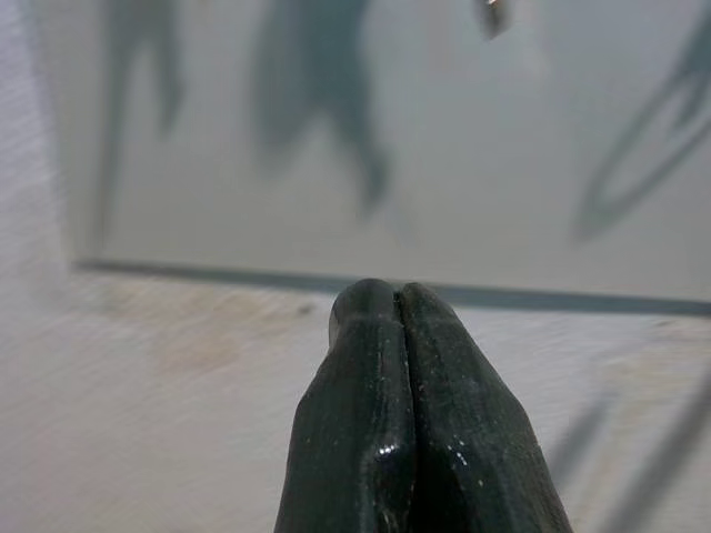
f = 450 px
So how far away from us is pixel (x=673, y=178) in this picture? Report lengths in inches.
6.4

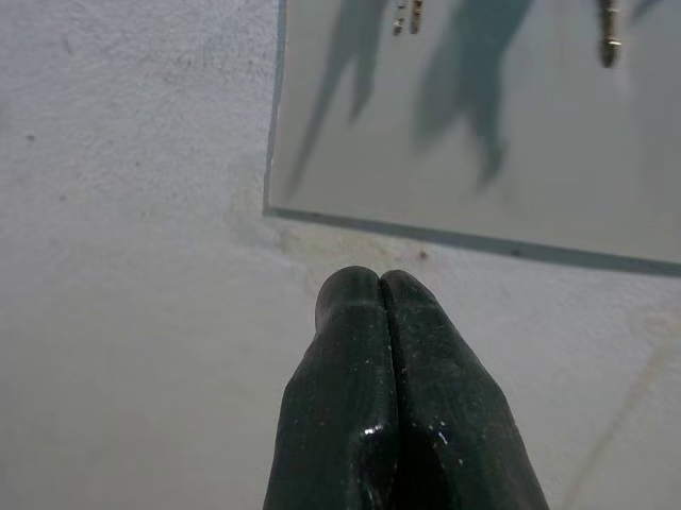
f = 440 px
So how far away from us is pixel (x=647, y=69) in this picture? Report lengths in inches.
7.6

